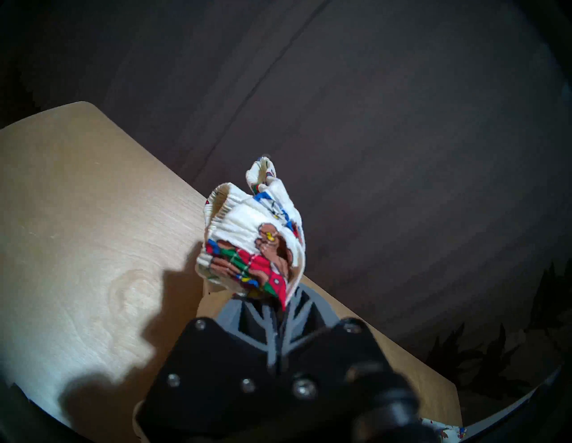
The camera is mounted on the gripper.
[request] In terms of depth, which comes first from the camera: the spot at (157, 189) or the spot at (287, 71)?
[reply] The spot at (157, 189)
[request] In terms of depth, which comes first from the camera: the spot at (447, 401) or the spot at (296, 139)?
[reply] The spot at (447, 401)
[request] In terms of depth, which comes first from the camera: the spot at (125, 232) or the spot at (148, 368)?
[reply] The spot at (148, 368)
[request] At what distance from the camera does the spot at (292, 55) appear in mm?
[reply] 640 mm
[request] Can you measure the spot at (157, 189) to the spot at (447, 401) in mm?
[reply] 856 mm
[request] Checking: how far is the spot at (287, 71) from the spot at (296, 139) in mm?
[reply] 223 mm
